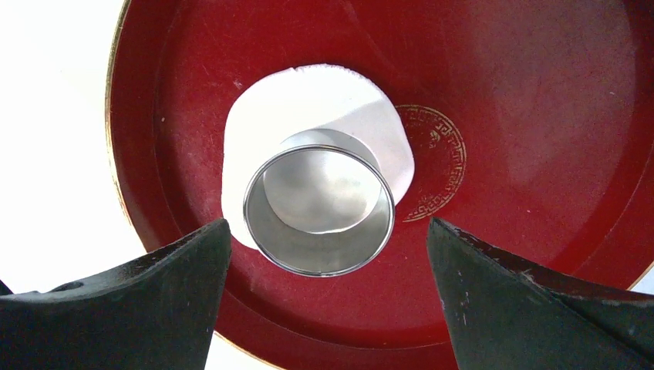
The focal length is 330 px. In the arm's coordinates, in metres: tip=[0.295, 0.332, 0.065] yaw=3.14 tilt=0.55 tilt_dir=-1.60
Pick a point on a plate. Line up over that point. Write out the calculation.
Plate: pixel (514, 80)
Where the gripper would land: (327, 189)
Error right in the picture ≈ 0.099 m
Error up in the picture ≈ 0.061 m
Picture right, in the arm's axes = (cos(yaw), sin(yaw)) = (cos(3.14), sin(3.14)) = (-1.000, 0.002)
Picture up, in the arm's axes = (-sin(yaw), cos(yaw)) = (-0.002, -1.000)
Move = error right × picture right + error up × picture up = 0.099 × (-1.000, 0.002) + 0.061 × (-0.002, -1.000) = (-0.099, -0.061) m
New position = tip + move = (0.295, 0.332) + (-0.099, -0.061) = (0.196, 0.271) m
Distance to move = √((-0.099)² + (-0.061)²) = 0.116 m
Lined up before the move (within 0.02 m)? 0.116 ≥ 0.02, so no
